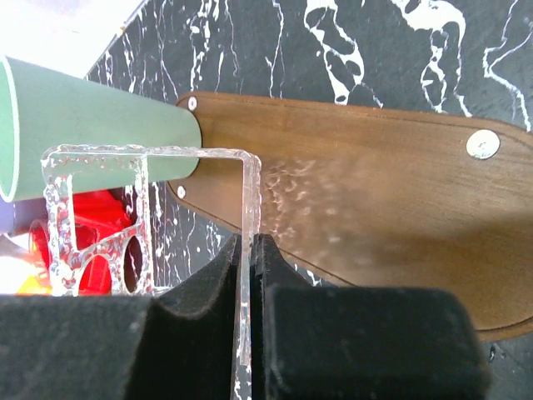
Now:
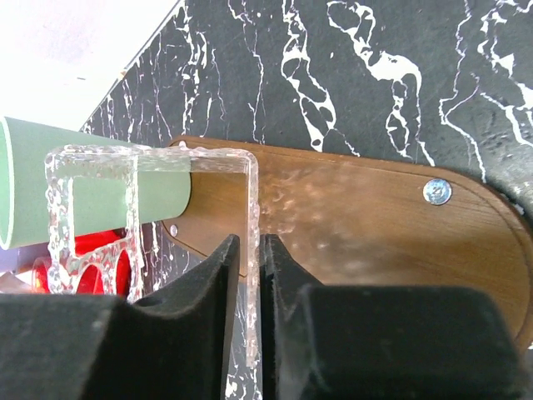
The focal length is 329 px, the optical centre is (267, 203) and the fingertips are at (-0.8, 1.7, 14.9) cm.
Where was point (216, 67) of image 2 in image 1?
[230, 19]
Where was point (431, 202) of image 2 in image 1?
[475, 156]
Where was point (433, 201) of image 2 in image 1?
[477, 155]
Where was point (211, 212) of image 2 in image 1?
[223, 172]
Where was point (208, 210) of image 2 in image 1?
[220, 170]
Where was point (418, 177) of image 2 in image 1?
[462, 129]
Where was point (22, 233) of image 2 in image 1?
[27, 184]
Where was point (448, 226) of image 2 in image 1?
[492, 181]
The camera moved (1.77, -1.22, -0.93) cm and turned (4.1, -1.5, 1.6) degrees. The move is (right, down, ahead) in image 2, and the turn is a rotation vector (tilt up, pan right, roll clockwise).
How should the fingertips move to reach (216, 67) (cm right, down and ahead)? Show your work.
Match in image 1: (230, 19)
Lens distortion: small
Corrected for the turn = (230, 19) rotated by (-4.1, 1.5, -1.6) degrees = (235, 50)
Parallax in x = 235 - 216 = 19 px
Pixels from centre = 235 - 267 = -32 px
Depth = (focal length * move right - pixels from centre * move ahead) / parallax = (329 * 1.77 - (-32) * (-0.93)) / 19 = (582.33 - 29.76) / 19 = 552.57 / 19 = 29.1 cm
Right of the camera = (x - centre x) * depth / focal length = (216 - 267) * 29.1 / 329 = -4.5 cm
Down from the camera = (y - centre y) * depth / focal length = (67 - 203) * 29.1 / 329 = -12.0 cm
Offset = (right, down, depth) - fingertips = (-4.5, -12.0, 29.1) - (-0.8, 1.7, 14.9) = (-3.7, -13.7, 14.2) cm
Between the fingers? no
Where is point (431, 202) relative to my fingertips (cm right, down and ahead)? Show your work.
Match in image 1: (475, 156)
Lens distortion: small
Corrected for the turn = (475, 156) rotated by (-4.1, 1.5, -1.6) degrees = (484, 173)
Parallax in x = 484 - 431 = 53 px
Pixels from centre = 484 - 267 = 217 px
Depth = (focal length * move right - pixels from centre * move ahead) / parallax = (329 * 1.77 - 217 * (-0.93)) / 53 = (582.33 - (-201.81)) / 53 = 784.14 / 53 = 14.8 cm
Right of the camera = (x - centre x) * depth / focal length = (431 - 267) * 14.8 / 329 = 7.4 cm
Down from the camera = (y - centre y) * depth / focal length = (202 - 203) * 14.8 / 329 = 0.0 cm
Offset = (right, down, depth) - fingertips = (7.4, 0.0, 14.8) - (-0.8, 1.7, 14.9) = (8.2, -1.7, -0.1) cm
Between the fingers? no
